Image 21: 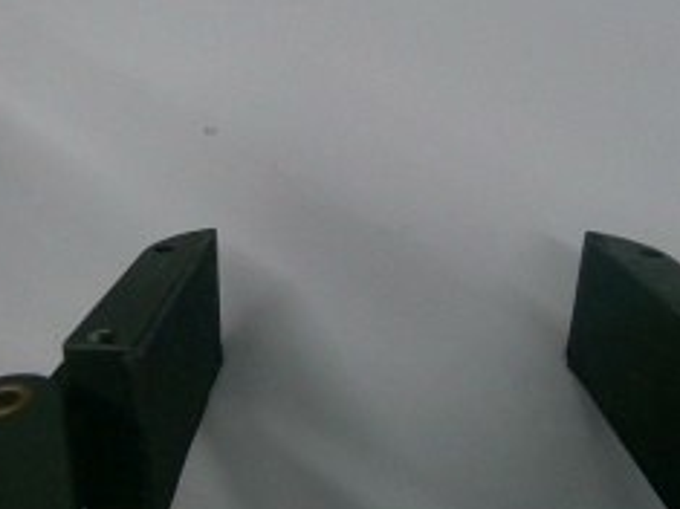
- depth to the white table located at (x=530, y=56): 5 inches
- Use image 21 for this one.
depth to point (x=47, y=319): 4 inches
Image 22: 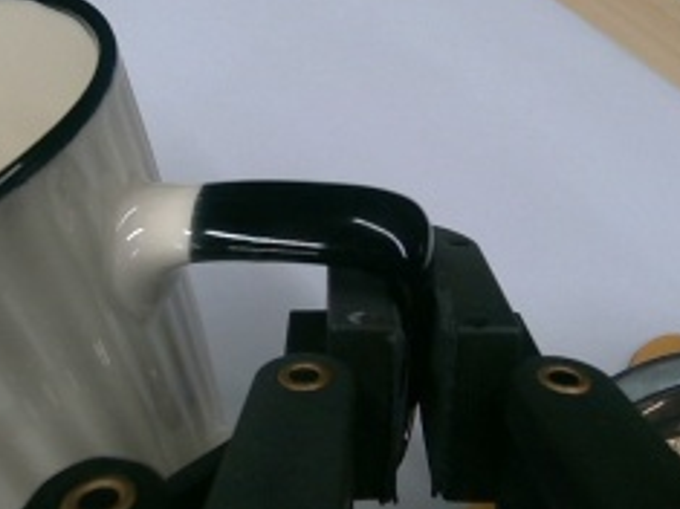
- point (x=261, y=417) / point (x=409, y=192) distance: 7 inches
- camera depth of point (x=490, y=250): 9 inches
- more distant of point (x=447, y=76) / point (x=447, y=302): Point (x=447, y=76)
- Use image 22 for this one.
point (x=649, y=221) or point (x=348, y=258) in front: Point (x=348, y=258)
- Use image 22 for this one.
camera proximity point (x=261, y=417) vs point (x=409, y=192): Point (x=261, y=417)
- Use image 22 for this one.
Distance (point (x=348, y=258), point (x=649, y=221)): 7 inches
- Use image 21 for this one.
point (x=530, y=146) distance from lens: 5 inches
